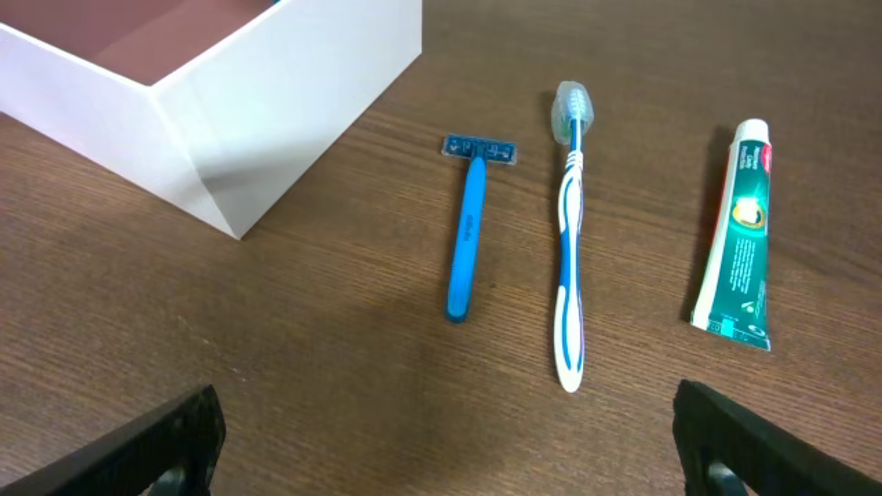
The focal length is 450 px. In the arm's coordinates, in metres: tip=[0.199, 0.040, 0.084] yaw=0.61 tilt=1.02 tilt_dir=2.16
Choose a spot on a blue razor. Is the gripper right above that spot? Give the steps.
Blue razor: pixel (466, 234)
Where the gripper would land: (426, 473)
Error right in the image: about 0.016 m
Error up in the image: about 0.106 m
Image right, in the arm's axes = (cos(yaw), sin(yaw)) = (cos(0.61), sin(0.61)) = (0.820, 0.573)
Image up, in the arm's axes = (-sin(yaw), cos(yaw)) = (-0.573, 0.820)
Move = error right * image right + error up * image up = 0.016 * (0.820, 0.573) + 0.106 * (-0.573, 0.820) = (-0.048, 0.096) m
Goal = tip + move = (0.199, 0.040) + (-0.048, 0.096) = (0.151, 0.136) m
Length of the move = sqrt((-0.048)^2 + 0.096^2) = 0.107 m
Lined up (within 0.02 m)? 0.107 >= 0.02, so no
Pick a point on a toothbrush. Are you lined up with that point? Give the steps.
Toothbrush: pixel (569, 248)
Where the gripper would land: (426, 473)
Error right in the image: about 0.068 m
Error up in the image: about 0.101 m
Image right, in the arm's axes = (cos(yaw), sin(yaw)) = (cos(0.61), sin(0.61)) = (0.820, 0.573)
Image up, in the arm's axes = (-sin(yaw), cos(yaw)) = (-0.573, 0.820)
Move = error right * image right + error up * image up = 0.068 * (0.820, 0.573) + 0.101 * (-0.573, 0.820) = (-0.002, 0.122) m
Goal = tip + move = (0.199, 0.040) + (-0.002, 0.122) = (0.197, 0.162) m
Length of the move = sqrt((-0.002)^2 + 0.122^2) = 0.122 m
Lined up (within 0.02 m)? 0.122 >= 0.02, so no
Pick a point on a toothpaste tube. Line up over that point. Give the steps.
Toothpaste tube: pixel (739, 234)
Where the gripper would land: (426, 473)
Error right in the image: about 0.154 m
Error up in the image: about 0.108 m
Image right, in the arm's axes = (cos(yaw), sin(yaw)) = (cos(0.61), sin(0.61)) = (0.820, 0.573)
Image up, in the arm's axes = (-sin(yaw), cos(yaw)) = (-0.573, 0.820)
Move = error right * image right + error up * image up = 0.154 * (0.820, 0.573) + 0.108 * (-0.573, 0.820) = (0.064, 0.177) m
Goal = tip + move = (0.199, 0.040) + (0.064, 0.177) = (0.263, 0.217) m
Length of the move = sqrt(0.064^2 + 0.177^2) = 0.188 m
Lined up already (within 0.02 m)? 0.188 >= 0.02, so no
